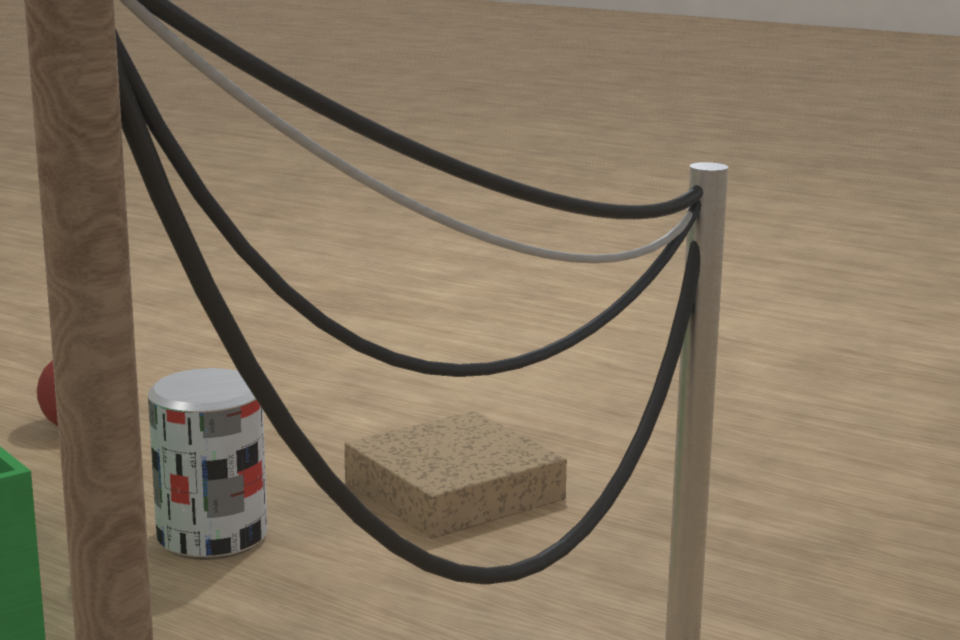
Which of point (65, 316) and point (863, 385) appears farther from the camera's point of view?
point (863, 385)

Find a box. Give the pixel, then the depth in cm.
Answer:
(454, 472), 106.3 cm

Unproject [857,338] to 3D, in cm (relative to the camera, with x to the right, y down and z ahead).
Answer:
(36.0, 1.8, 145.8)

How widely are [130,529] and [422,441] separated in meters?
0.638

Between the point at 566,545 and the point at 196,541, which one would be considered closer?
the point at 566,545

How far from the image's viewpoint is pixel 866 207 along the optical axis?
1973mm

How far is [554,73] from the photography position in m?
3.051

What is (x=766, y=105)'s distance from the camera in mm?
2713

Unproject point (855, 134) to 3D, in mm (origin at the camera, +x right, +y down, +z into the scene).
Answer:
(604, -298, 2456)

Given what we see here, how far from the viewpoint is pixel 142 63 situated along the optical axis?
3129mm

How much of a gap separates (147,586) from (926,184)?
70.38 inches

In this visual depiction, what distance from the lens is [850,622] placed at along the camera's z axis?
93.1 centimetres

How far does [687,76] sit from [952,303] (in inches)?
60.39

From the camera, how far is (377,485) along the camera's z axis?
1.084 m

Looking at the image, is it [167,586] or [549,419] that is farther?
[549,419]

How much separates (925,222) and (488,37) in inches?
72.57

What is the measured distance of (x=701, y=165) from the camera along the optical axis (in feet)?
2.314

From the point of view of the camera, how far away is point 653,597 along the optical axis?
0.959 meters
